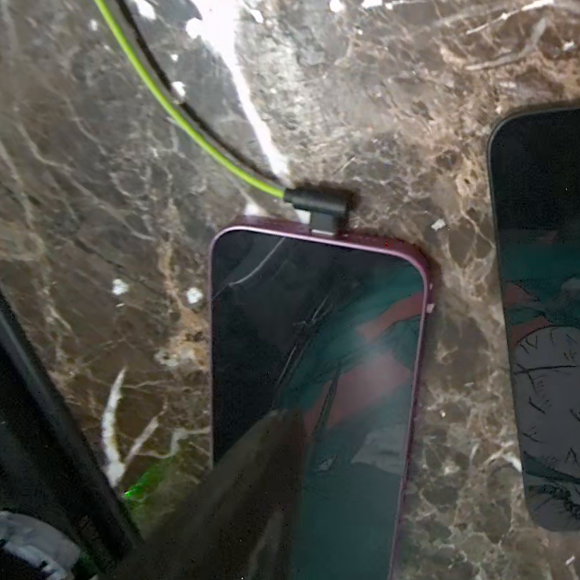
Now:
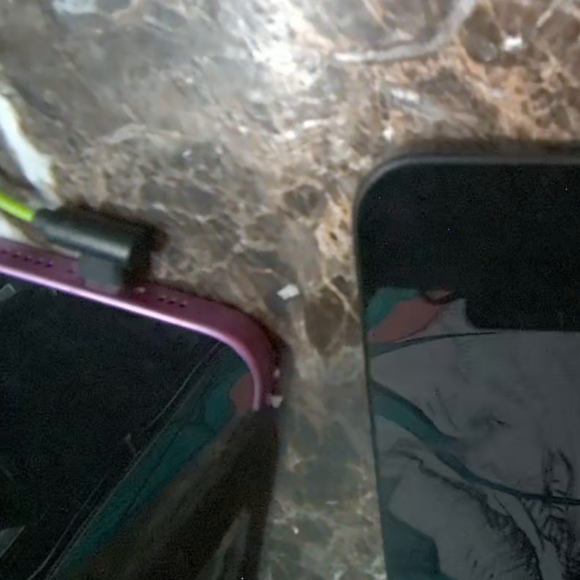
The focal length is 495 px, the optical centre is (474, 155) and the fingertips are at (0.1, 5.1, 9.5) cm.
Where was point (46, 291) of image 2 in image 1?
[291, 242]
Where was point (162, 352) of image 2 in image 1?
[361, 278]
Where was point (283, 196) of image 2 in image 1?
[435, 160]
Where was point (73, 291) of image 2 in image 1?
[309, 238]
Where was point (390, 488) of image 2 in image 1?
[514, 358]
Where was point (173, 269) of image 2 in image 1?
[363, 220]
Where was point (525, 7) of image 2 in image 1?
[573, 24]
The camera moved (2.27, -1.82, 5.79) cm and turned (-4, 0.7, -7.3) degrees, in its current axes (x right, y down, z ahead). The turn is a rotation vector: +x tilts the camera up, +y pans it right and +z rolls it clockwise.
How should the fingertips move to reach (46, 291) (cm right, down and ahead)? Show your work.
In image 1: (291, 242)
Lens distortion: small
Without the rotation = (291, 242) rotated by (4, -0.7, 7.3) degrees = (278, 183)
Shift in x = 278 - 46 = 232 px
Pixels from centre = 278 - 474 = -196 px
Depth = (focal length * move right - pixels from centre * move ahead) / shift = (495 * 2.27 - (-196) * 5.79) / 232 = (1123.65 - (-1134.84)) / 232 = 2258.49 / 232 = 9.7 cm
Right of the camera: about -8.4 cm
Down from the camera: about 2.5 cm
From the fingertips = (right, down, depth) - fingertips = (-8.4, 2.5, 9.7) - (0.1, 5.1, 9.5) = (-8.5, -2.6, 0.2) cm
Would closing now pinch that exact spot? no
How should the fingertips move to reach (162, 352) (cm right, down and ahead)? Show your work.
In image 1: (361, 278)
Lens distortion: small
Without the rotation = (361, 278) rotated by (4, -0.7, 7.3) degrees = (344, 227)
Shift in x = 344 - 162 = 182 px
Pixels from centre = 344 - 474 = -130 px
Depth = (focal length * move right - pixels from centre * move ahead) / shift = (495 * 2.27 - (-130) * 5.79) / 182 = (1123.65 - (-752.7)) / 182 = 1876.35 / 182 = 10.3 cm
Right of the camera: about -6.5 cm
Down from the camera: about 3.8 cm
From the fingertips = (right, down, depth) - fingertips = (-6.5, 3.8, 10.3) - (0.1, 5.1, 9.5) = (-6.6, -1.3, 0.8) cm
Would closing now pinch that exact spot? no
